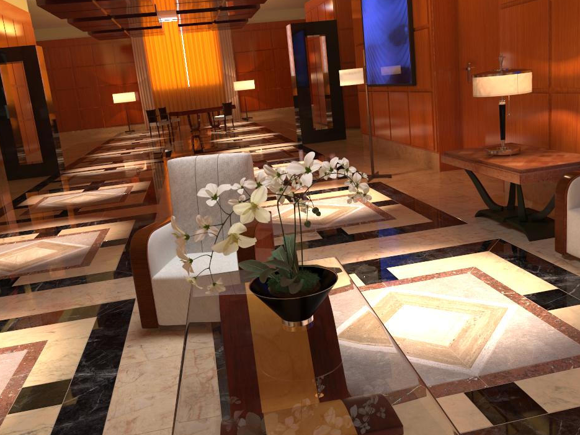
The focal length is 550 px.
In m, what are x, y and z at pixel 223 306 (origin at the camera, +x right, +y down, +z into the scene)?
(-0.28, 0.37, 2.31)

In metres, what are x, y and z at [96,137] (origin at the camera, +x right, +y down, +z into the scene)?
(-7.20, -2.98, 20.49)

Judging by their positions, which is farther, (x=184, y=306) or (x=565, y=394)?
(x=184, y=306)

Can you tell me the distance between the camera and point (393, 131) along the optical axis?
8.55 metres

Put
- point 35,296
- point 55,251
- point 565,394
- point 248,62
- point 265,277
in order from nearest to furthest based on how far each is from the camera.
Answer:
1. point 265,277
2. point 565,394
3. point 35,296
4. point 55,251
5. point 248,62

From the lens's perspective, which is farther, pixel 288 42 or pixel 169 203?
pixel 288 42

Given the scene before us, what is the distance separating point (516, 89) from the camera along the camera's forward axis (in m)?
4.17

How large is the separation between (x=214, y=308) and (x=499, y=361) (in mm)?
1360

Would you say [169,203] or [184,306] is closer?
[184,306]

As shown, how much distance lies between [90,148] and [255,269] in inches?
601

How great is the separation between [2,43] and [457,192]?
1085 cm

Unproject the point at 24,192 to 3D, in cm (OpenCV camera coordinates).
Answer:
(-438, -41, 915)

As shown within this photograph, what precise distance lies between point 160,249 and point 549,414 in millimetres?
2198

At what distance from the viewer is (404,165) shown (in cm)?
797

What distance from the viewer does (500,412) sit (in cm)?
222

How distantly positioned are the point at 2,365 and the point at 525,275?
3177mm

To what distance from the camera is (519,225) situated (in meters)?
4.28

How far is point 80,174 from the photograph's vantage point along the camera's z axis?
10632 mm

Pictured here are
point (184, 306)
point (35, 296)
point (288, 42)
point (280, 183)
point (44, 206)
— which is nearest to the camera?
point (280, 183)

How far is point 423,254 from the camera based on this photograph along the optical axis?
4150 millimetres

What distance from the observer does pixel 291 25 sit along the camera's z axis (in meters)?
11.1

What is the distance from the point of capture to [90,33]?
53.4 ft

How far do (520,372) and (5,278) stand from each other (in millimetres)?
4068
